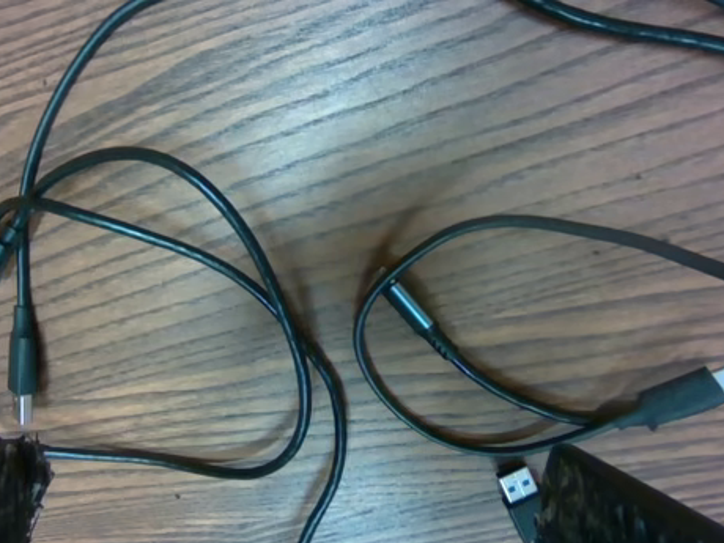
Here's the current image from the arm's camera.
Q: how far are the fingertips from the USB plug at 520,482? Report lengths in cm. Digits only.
14.0
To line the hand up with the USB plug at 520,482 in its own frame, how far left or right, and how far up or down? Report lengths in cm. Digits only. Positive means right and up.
(8.6, -8.1)
